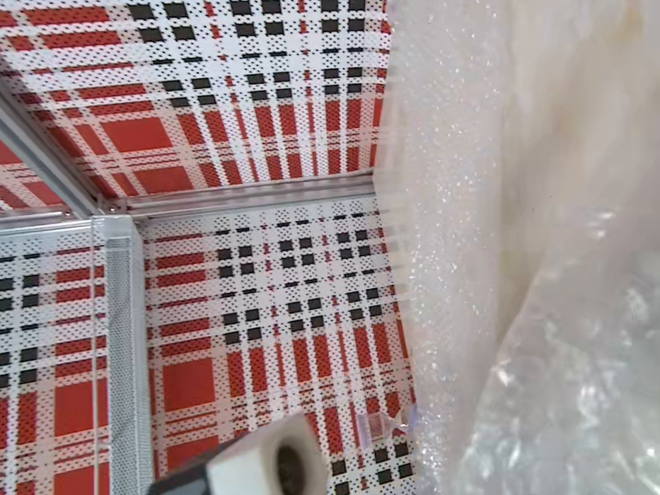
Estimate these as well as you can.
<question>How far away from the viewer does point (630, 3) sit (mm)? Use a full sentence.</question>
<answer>Point (630, 3) has a depth from the camera of 161 millimeters.</answer>
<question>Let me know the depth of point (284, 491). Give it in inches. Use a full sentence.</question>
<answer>Point (284, 491) appears at a camera distance of 6.4 inches.</answer>
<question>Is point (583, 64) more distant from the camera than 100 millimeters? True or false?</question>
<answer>true</answer>
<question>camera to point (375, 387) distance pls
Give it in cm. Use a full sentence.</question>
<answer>From the viewpoint of this photo, point (375, 387) is 81.3 centimeters away.</answer>
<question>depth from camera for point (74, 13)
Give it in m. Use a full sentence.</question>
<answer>Point (74, 13) sits 0.599 meters from the camera.</answer>
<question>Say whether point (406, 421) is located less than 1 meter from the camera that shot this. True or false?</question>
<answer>true</answer>
